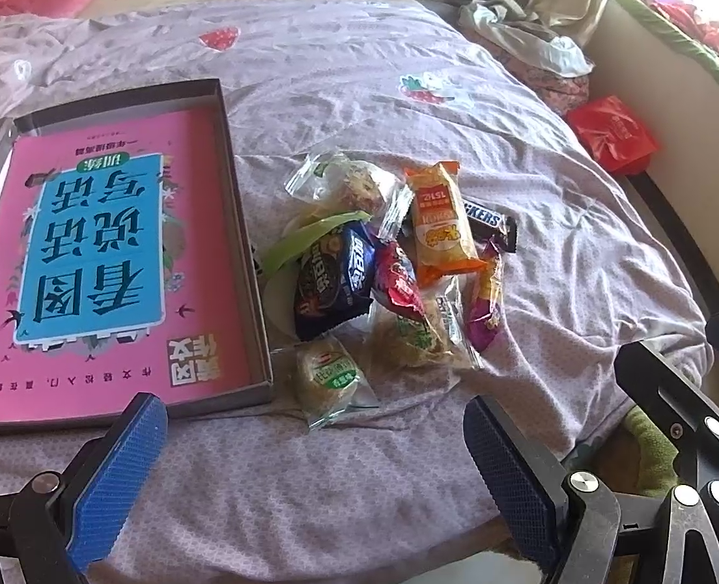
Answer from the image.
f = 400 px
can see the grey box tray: YES
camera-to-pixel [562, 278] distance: 12.5 inches
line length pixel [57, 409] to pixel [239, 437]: 4.5 inches
